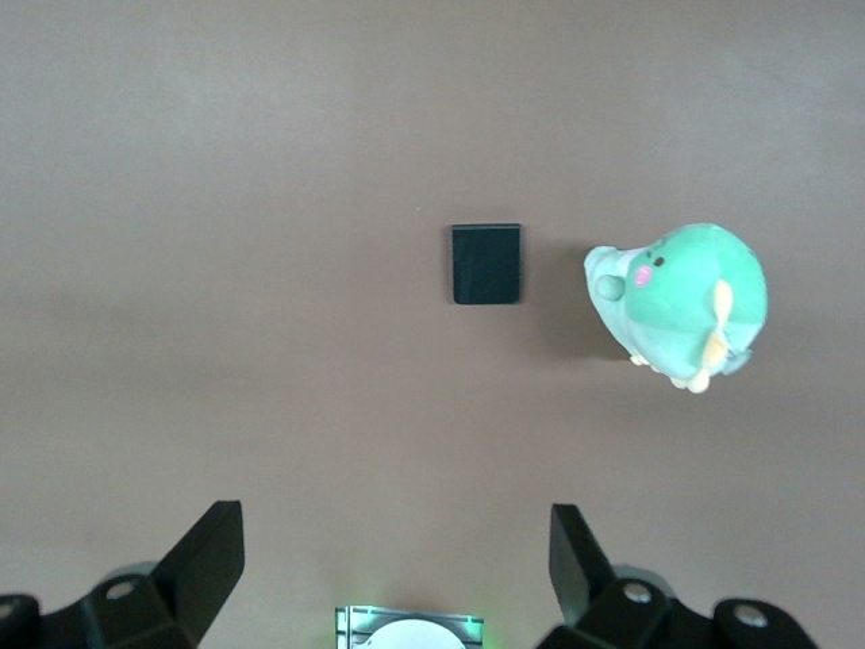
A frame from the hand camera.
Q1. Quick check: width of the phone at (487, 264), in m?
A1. Approximately 0.075 m.

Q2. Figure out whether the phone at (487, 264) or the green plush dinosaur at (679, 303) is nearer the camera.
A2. The closer one is the green plush dinosaur.

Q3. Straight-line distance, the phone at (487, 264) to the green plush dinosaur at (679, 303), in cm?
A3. My estimate is 22.1 cm.

